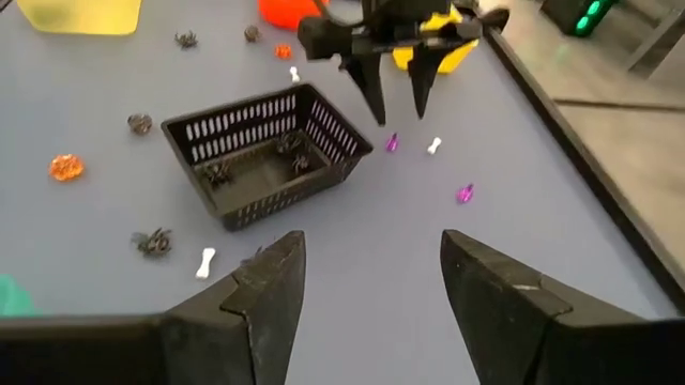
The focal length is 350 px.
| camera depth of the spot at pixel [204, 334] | 45 millimetres |
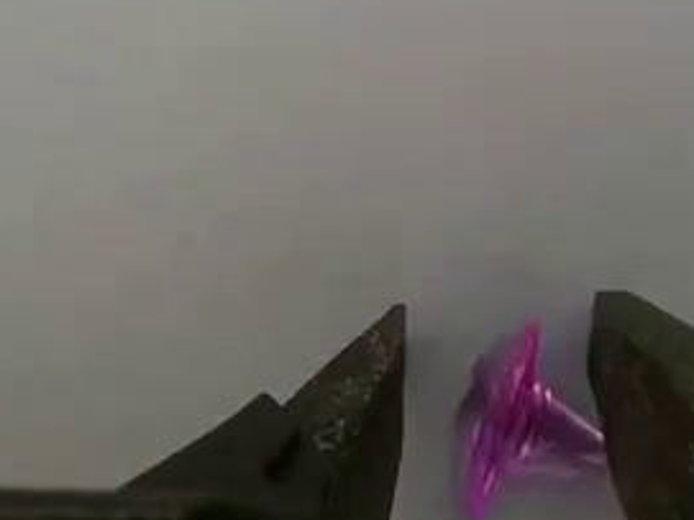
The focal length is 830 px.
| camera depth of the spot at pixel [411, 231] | 106 millimetres |
